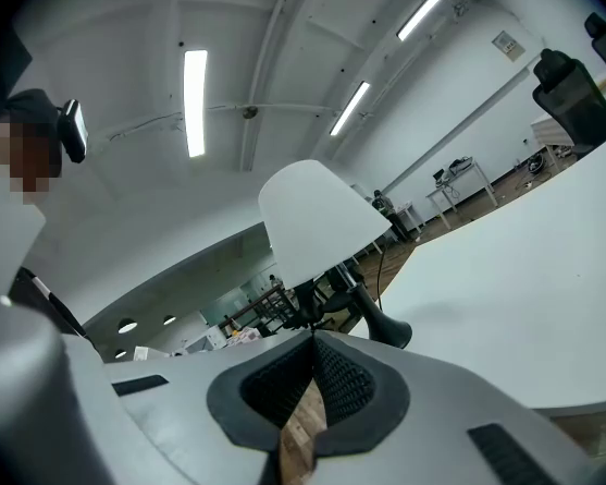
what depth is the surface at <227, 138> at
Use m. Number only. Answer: 2.570
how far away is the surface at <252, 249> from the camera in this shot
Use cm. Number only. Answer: 511.8
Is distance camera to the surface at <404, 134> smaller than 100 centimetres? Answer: No
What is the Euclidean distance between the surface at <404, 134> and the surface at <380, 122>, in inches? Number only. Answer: 26.5
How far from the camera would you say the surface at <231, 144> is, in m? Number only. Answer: 2.716
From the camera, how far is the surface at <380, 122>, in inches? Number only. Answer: 130.8
